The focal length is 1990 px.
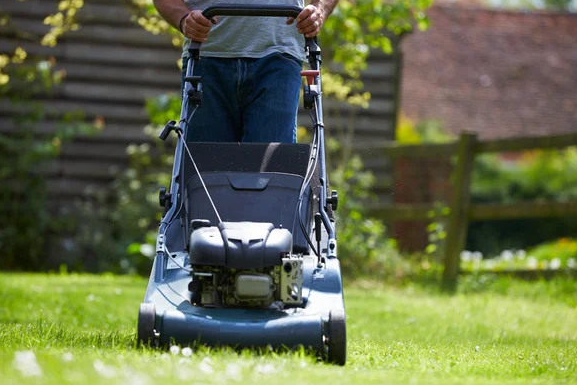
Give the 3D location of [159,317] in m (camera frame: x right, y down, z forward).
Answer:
(-0.43, 0.42, 6.61)

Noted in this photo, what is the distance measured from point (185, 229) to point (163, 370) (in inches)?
93.4

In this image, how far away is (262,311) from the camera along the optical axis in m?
6.73

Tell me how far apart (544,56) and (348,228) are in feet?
105

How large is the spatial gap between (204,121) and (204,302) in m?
1.77

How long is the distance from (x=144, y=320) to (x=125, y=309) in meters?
4.91

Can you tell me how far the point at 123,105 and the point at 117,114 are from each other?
167 millimetres

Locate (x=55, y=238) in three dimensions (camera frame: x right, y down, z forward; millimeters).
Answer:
(-2318, 458, 19796)

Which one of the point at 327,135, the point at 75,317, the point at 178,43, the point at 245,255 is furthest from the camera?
the point at 327,135

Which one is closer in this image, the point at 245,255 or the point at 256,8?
the point at 245,255

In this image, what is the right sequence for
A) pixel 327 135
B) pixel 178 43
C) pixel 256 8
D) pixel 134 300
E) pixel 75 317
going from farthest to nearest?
1. pixel 327 135
2. pixel 178 43
3. pixel 134 300
4. pixel 75 317
5. pixel 256 8

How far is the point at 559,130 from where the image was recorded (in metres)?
43.5

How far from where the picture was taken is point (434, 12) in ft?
162

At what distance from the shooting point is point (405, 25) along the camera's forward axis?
1633cm

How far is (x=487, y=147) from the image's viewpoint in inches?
640

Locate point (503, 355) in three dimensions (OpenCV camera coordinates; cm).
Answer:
(82, 62, 759)

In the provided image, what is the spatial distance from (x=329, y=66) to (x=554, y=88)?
2694cm

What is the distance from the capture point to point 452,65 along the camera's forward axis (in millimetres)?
45598

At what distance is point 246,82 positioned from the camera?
8.42 m

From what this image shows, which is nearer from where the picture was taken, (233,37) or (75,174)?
(233,37)

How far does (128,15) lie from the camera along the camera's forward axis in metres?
20.7

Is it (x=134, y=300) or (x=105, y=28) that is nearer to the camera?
(x=134, y=300)

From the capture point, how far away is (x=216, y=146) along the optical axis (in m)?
7.89
